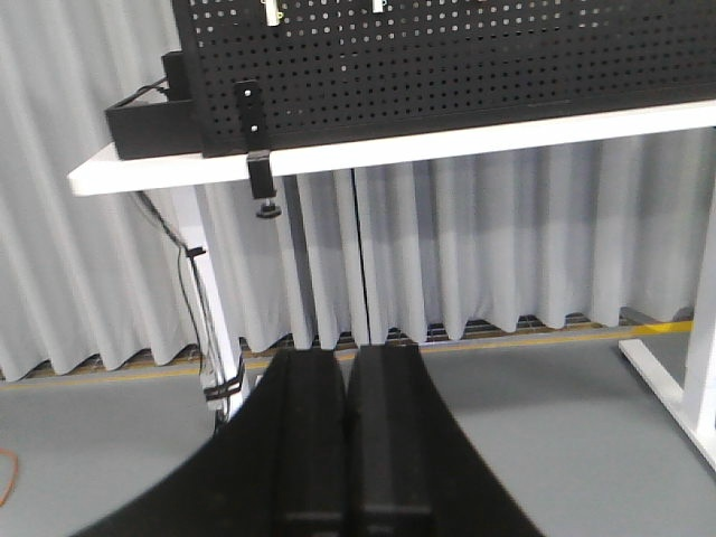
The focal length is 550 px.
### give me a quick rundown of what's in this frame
A white table with a black perforated panel on top stands in front of a light grey pleated curtain on a grey floor, with cables running down by one leg and dark gripper fingers at the bottom of the frame.

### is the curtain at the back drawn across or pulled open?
It's drawn across, covering the area behind the table.

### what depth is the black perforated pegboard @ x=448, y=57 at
0.71 m

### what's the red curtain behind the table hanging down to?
The curtain is light grey, not red, and it hangs down to near the floor.

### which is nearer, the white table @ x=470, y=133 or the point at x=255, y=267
The white table @ x=470, y=133

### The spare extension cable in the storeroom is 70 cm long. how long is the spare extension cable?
The spare extension cable is 70 cm long.

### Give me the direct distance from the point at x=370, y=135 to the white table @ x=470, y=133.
0.13 m

